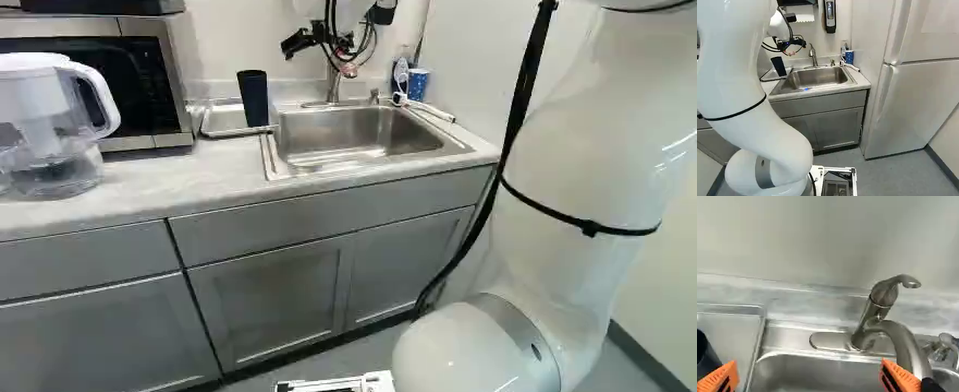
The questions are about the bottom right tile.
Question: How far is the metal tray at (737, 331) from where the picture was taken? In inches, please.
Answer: Maybe 17.1 inches.

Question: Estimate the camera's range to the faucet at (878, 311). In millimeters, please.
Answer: The camera is 356 millimeters from the faucet at (878, 311).

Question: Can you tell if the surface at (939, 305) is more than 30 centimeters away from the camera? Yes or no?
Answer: Yes.

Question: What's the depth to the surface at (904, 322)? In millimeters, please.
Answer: It's 520 millimeters away.

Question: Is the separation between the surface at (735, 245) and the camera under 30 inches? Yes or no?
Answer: Yes.

